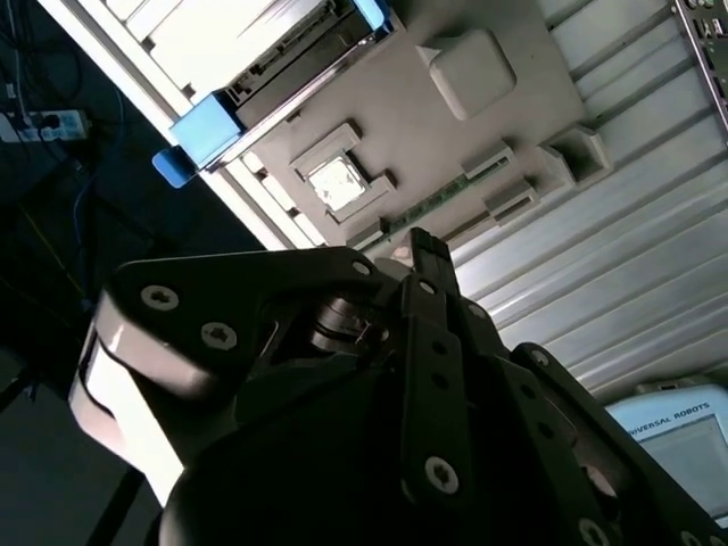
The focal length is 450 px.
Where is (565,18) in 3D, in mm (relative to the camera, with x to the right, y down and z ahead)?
(137, -169, 299)

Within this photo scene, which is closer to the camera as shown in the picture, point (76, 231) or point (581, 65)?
point (581, 65)

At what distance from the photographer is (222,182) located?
1.177ft

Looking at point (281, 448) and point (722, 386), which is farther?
point (722, 386)

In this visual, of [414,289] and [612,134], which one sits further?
[612,134]

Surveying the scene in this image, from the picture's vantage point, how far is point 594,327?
16.43 inches

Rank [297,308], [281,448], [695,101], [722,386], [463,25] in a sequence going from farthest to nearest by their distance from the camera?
[722,386], [695,101], [463,25], [297,308], [281,448]

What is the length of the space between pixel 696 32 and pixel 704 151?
0.095 m

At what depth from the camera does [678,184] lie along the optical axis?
13.85 inches

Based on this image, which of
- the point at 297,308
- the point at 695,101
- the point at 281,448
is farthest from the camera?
the point at 695,101

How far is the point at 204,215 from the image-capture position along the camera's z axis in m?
1.220

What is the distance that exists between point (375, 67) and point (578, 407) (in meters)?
0.269

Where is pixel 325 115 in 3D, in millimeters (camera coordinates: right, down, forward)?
(-26, -111, 322)

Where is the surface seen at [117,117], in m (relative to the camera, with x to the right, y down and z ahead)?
(-0.601, -0.376, 1.097)

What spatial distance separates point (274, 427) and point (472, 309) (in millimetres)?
74

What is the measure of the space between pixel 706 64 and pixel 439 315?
1.034ft

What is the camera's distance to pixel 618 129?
0.332 metres

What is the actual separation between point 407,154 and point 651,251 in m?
0.228

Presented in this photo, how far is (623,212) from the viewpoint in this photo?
364 mm

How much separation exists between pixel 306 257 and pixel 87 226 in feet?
4.430

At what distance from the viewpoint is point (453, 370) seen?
0.091 metres

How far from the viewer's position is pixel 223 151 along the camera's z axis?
18.8 centimetres

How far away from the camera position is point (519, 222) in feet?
1.218
